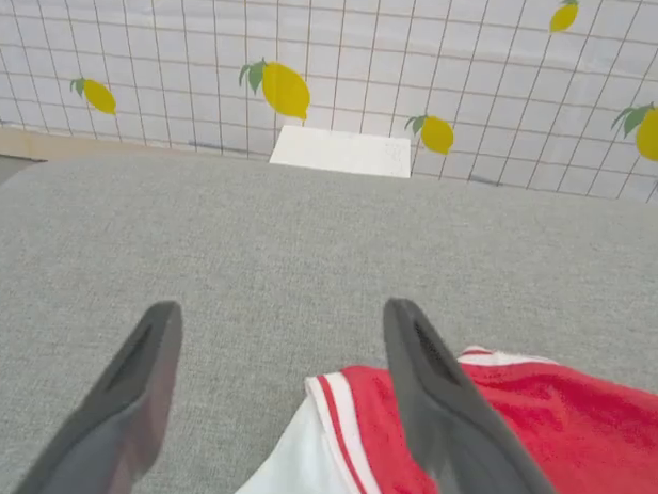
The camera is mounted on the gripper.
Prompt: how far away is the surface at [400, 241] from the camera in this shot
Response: It's 333 millimeters away.

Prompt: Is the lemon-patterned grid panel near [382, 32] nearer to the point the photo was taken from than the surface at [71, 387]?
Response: no

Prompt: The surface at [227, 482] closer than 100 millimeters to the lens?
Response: no

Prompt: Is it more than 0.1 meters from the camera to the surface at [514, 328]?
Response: yes

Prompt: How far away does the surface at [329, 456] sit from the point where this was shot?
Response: Depth: 199 millimeters.

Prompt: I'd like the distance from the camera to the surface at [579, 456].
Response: I'd say 210 millimeters.

